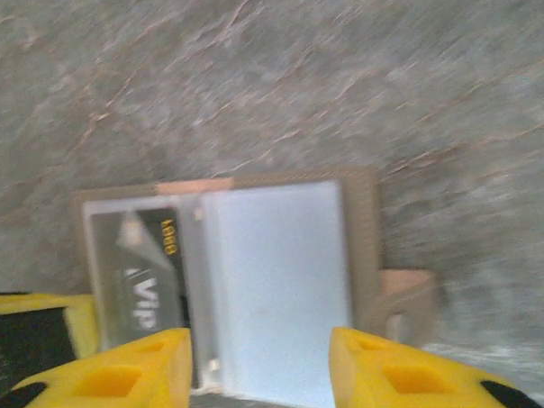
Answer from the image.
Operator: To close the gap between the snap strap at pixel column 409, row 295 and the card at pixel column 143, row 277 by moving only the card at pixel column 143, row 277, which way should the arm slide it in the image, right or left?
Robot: Right.
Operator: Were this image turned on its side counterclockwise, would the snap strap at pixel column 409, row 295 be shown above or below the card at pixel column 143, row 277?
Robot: Above.
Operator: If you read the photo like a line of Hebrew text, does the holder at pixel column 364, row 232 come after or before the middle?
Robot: Before.
